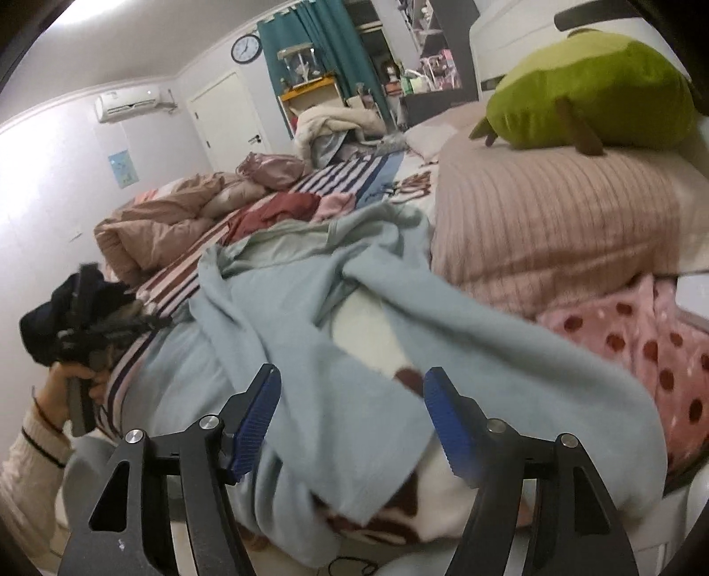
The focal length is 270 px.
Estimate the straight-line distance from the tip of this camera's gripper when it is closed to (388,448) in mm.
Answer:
60

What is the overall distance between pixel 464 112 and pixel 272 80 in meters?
2.613

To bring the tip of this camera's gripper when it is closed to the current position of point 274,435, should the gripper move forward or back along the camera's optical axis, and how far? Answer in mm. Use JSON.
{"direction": "forward", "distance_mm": 39}

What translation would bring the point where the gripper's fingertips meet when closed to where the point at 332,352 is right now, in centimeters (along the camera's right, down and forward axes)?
(-1.5, 0.6, 9.4)

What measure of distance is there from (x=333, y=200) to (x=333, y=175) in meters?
0.603

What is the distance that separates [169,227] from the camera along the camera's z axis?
2.687 ft

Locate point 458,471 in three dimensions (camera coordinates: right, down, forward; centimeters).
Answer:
(3.4, 5.2, 6.7)

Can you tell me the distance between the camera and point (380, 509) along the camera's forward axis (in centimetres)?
12.6

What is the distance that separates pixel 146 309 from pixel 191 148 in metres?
3.490

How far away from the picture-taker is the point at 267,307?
0.329 metres

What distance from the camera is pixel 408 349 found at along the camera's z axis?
0.682 ft

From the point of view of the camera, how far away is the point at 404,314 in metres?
0.226

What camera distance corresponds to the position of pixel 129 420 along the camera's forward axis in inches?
9.63

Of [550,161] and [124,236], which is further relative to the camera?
[124,236]

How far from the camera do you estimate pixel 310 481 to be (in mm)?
141

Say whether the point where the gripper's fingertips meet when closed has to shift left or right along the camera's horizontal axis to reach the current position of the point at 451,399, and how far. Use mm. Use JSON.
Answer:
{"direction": "right", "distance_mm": 35}

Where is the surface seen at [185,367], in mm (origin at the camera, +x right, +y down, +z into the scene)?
(-202, 82, 286)

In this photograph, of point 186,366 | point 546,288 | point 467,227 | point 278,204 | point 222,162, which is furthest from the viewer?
point 222,162

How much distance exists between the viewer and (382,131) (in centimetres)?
174.3

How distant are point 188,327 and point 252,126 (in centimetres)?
337.6

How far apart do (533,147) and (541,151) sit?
0.162 ft

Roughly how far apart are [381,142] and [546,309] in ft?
4.078

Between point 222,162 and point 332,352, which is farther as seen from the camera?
point 222,162

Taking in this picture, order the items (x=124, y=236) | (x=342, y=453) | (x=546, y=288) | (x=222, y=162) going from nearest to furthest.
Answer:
(x=342, y=453)
(x=546, y=288)
(x=124, y=236)
(x=222, y=162)

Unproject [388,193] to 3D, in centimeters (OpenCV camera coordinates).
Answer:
(9.1, -24.5, 58.8)

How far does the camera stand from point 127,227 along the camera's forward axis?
647mm

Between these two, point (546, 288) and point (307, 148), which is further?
point (307, 148)
